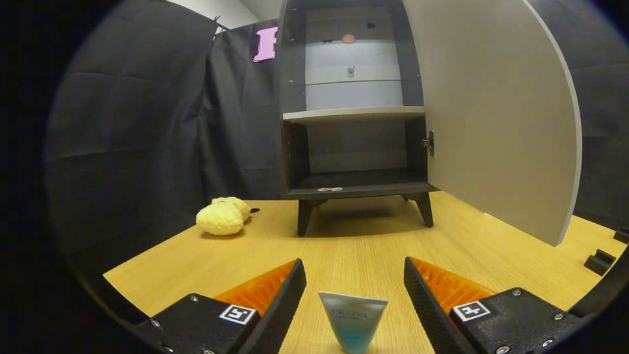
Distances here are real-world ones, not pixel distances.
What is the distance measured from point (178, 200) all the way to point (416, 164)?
0.986 metres

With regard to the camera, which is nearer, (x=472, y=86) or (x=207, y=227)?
(x=472, y=86)

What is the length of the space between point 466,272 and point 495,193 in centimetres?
16.9

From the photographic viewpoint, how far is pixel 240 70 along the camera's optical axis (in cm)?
98.4

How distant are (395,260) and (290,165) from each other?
0.333 m

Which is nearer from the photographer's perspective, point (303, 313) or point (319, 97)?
point (303, 313)

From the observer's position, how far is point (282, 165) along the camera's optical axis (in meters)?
0.473

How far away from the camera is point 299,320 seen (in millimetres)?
224

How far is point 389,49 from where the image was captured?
0.620 m

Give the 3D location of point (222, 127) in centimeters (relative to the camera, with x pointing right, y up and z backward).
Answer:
(-47.7, 27.6, -99.2)

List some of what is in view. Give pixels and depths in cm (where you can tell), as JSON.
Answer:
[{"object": "yellow plush toy", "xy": [223, 216], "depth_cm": 51.1}, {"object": "cabinet", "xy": [352, 99], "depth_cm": 67.5}, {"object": "small tube", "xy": [352, 322]}, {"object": "wooden table", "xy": [358, 248], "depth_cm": 41.7}]

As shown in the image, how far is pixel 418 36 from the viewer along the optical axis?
1.128ft

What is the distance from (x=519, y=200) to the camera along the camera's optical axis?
152 millimetres

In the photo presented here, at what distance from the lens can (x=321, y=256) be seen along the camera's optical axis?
40.6cm

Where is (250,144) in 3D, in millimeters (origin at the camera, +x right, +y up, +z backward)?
(-309, 171, -981)

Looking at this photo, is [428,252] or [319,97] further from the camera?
[319,97]

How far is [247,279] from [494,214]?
0.409 meters

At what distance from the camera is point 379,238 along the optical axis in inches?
17.73
